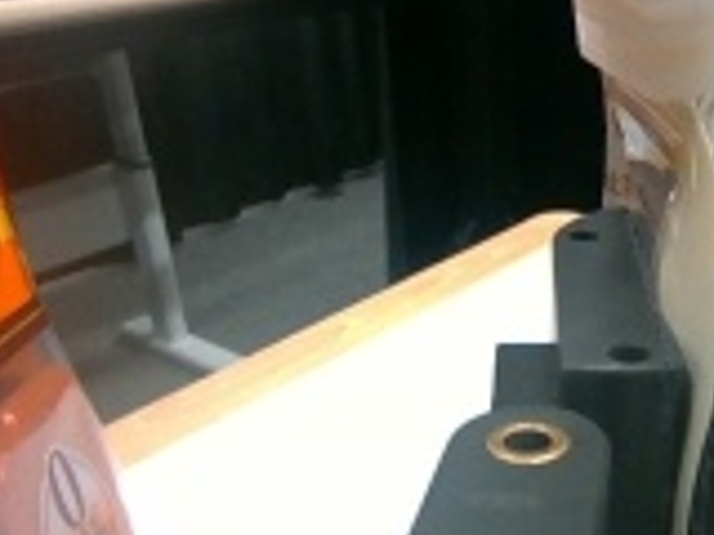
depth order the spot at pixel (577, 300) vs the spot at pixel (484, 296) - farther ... the spot at pixel (484, 296)
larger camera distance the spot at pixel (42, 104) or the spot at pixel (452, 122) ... the spot at pixel (42, 104)
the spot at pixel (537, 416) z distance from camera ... 7.9 cm
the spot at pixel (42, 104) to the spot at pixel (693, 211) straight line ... 198.4 cm
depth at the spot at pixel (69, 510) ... 23.6 cm
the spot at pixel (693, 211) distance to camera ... 8.6 cm
